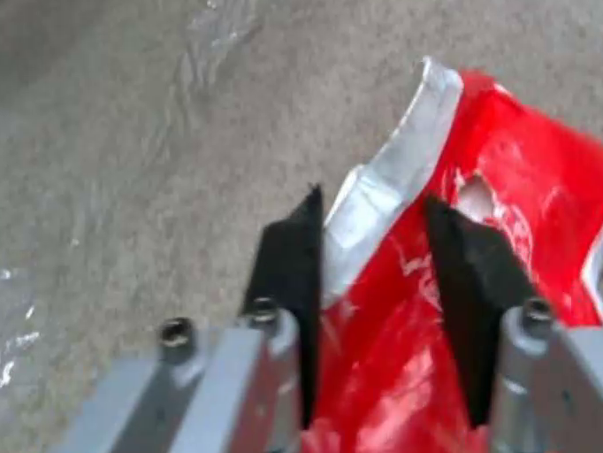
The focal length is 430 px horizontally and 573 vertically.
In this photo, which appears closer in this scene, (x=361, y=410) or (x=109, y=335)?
(x=361, y=410)

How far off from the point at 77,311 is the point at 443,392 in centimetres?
14.7

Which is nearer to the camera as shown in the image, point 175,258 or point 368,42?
point 175,258

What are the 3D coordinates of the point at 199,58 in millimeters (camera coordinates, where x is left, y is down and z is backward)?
(59, -74, -258)

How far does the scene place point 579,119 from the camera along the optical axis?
19.3 centimetres

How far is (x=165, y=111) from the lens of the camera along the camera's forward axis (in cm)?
23.9

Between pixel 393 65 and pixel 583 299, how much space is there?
13.4cm

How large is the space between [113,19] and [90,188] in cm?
11.8

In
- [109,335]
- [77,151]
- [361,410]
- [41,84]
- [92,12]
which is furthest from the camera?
[92,12]

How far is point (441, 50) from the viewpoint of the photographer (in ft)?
0.760

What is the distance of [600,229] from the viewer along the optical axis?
146 millimetres

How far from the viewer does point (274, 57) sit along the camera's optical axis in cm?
25.0

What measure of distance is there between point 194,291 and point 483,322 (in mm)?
124

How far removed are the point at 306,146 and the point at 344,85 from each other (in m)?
0.039

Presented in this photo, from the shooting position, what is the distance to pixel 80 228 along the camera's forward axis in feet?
0.679

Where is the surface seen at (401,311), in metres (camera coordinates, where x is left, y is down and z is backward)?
(-0.032, 0.020, -0.134)

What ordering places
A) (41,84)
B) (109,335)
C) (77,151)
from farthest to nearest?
(41,84) > (77,151) > (109,335)

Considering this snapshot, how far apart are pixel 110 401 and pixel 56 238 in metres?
0.159

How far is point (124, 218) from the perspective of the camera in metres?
0.206

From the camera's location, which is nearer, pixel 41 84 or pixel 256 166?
pixel 256 166

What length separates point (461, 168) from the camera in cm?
14.7

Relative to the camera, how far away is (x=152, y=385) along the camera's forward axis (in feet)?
0.246

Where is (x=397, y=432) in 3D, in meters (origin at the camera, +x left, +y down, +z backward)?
(-0.029, 0.046, -0.127)
